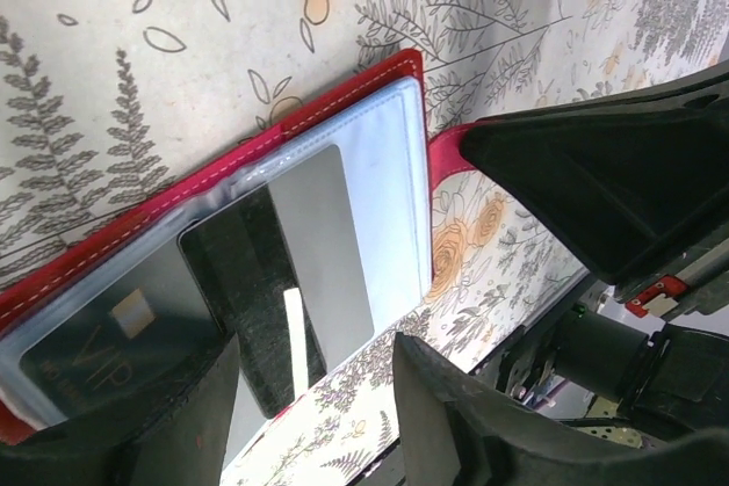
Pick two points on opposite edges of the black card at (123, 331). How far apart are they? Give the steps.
Actual size ≈ 4.3 cm
Edge pixels: (34, 383), (198, 288)
Size in pixels = √((198 − 34)² + (383 − 288)²) = 190 px
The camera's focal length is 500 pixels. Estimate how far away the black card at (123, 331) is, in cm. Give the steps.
Distance = focal length × actual size / size in pixels = 500 × 4.3 / 190 = 11.3 cm
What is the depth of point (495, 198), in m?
0.258
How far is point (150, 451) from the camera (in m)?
0.070
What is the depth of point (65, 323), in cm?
10.9
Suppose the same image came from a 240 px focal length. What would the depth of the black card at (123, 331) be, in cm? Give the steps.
Distance = focal length × actual size / size in pixels = 240 × 4.3 / 190 = 5.4 cm
